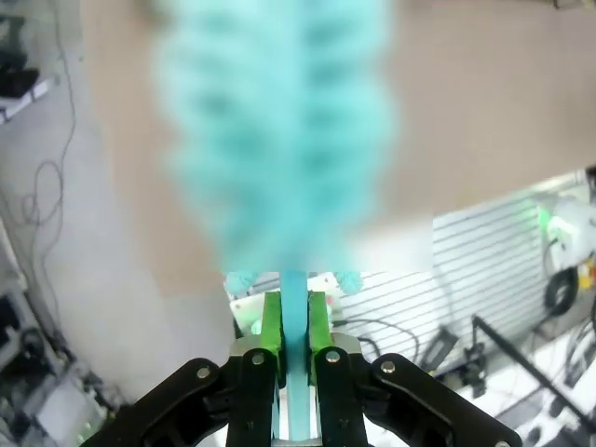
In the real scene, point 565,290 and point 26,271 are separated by 246 centimetres, point to point.
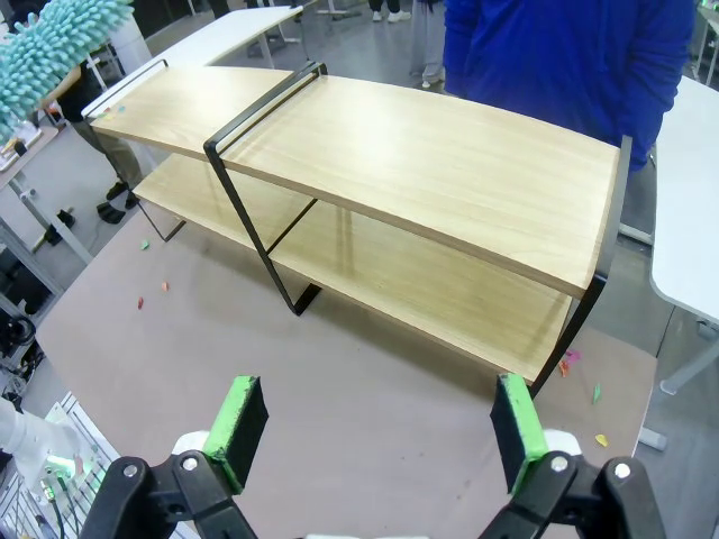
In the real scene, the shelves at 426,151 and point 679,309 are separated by 146 centimetres, point to point.
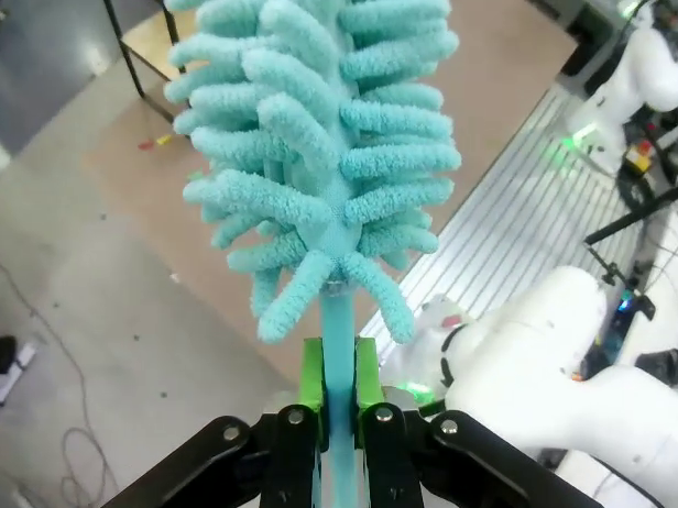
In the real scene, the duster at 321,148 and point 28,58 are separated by 286 centimetres, point to point.
